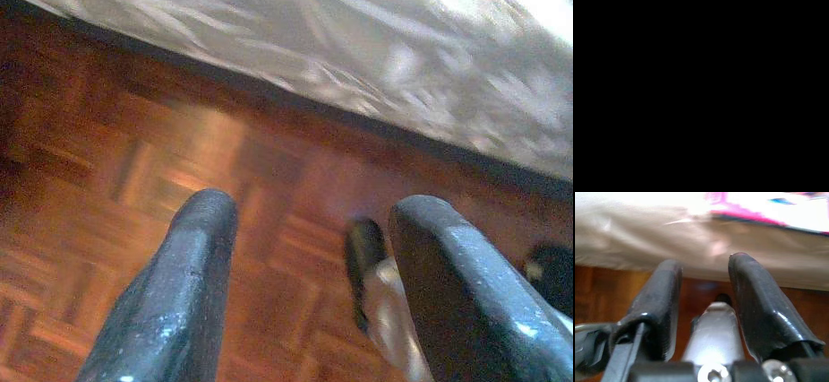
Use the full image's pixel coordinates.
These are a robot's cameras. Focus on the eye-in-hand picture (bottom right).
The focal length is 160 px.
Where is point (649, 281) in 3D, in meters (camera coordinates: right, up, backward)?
(-0.022, 0.002, -0.067)

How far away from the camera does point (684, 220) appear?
9.83 inches

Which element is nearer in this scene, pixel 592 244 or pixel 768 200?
pixel 768 200

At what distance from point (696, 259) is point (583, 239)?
0.717ft

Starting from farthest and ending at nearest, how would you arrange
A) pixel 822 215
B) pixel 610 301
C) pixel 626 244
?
pixel 610 301 > pixel 626 244 > pixel 822 215

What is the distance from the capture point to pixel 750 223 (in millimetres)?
238

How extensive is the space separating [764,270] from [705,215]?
202mm

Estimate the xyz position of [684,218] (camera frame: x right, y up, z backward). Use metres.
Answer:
(-0.024, 0.106, -0.248)

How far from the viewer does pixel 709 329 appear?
0.201 metres

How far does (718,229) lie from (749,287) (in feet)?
0.669

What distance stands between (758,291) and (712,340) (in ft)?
0.422

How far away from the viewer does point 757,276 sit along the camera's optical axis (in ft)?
0.213

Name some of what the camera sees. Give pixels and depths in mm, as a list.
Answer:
- comic book (766,207): 235 mm

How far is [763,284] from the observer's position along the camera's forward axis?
0.062 metres

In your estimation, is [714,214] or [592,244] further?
[592,244]

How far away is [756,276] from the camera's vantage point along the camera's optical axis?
66mm

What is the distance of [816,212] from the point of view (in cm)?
23.3

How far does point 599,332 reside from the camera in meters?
0.295
